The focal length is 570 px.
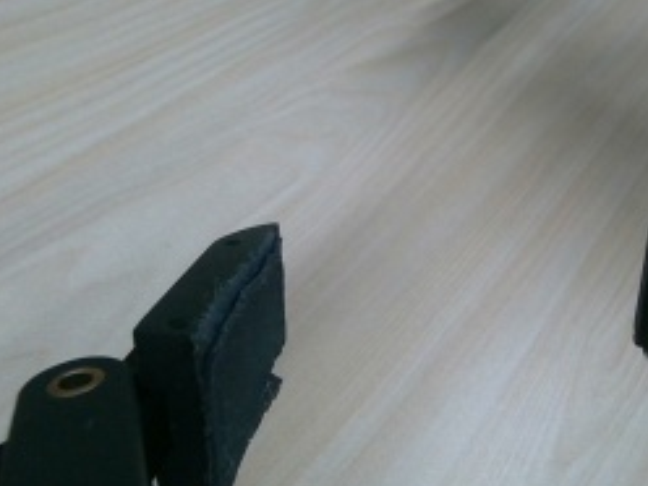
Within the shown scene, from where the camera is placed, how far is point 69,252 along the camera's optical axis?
214 millimetres

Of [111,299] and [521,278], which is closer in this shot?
[111,299]

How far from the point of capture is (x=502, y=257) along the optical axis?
0.255 m

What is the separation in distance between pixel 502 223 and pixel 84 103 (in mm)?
187

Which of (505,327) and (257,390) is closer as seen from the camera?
(257,390)

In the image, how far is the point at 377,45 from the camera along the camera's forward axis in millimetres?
293

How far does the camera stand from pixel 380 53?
0.953 feet

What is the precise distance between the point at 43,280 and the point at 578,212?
23.7 cm

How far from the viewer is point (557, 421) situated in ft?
0.743

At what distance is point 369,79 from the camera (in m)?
0.281

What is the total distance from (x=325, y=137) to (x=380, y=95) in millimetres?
41

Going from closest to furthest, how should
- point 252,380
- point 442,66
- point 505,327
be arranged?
point 252,380
point 505,327
point 442,66

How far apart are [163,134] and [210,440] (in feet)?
0.618

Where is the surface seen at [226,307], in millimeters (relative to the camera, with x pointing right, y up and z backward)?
(-13, -9, -80)

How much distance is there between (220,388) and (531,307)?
201mm

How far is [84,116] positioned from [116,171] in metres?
0.027

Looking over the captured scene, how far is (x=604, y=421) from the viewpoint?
0.230 m

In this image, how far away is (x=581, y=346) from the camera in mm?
244

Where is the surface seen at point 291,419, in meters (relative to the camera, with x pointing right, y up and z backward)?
(-0.011, -0.062, -0.206)

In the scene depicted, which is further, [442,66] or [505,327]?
[442,66]

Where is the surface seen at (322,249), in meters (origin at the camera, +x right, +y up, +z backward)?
(0.000, -0.003, -0.236)

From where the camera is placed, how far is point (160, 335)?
71 mm

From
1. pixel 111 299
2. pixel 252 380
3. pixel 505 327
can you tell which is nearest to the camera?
pixel 252 380
